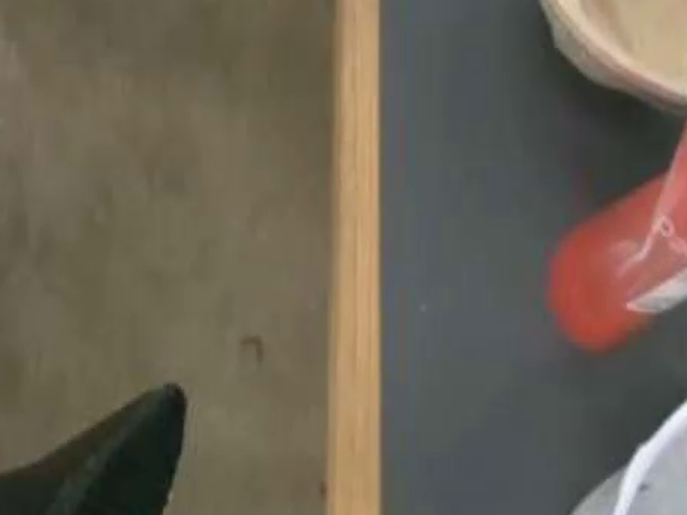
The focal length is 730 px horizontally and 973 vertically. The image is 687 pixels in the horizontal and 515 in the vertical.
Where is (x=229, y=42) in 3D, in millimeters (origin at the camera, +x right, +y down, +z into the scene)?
(-189, -273, 1286)

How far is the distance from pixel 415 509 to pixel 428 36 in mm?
207

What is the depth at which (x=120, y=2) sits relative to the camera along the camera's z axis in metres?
1.26

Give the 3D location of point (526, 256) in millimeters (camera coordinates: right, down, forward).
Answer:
(107, 0, 417)

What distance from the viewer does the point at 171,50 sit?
1259mm

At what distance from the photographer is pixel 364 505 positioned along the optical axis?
36.3 centimetres

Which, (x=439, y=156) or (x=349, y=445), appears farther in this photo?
(x=439, y=156)

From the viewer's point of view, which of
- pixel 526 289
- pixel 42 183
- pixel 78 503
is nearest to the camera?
pixel 78 503

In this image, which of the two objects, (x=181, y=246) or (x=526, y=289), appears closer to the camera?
(x=526, y=289)

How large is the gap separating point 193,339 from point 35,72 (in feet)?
1.30

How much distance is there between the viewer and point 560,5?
38.0cm

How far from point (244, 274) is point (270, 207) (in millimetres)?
98

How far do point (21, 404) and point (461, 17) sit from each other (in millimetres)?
873

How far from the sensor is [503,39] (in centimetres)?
44.8

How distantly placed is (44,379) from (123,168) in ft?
0.90

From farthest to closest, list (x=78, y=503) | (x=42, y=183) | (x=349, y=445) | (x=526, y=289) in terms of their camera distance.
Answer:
(x=42, y=183), (x=526, y=289), (x=349, y=445), (x=78, y=503)

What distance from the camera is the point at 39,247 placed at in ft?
3.73

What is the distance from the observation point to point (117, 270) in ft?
3.80

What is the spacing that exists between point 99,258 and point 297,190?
322mm

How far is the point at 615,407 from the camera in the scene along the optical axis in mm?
410

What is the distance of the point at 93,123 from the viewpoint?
47.27 inches

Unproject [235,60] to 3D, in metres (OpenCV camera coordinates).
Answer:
(-0.179, -0.250, 1.281)
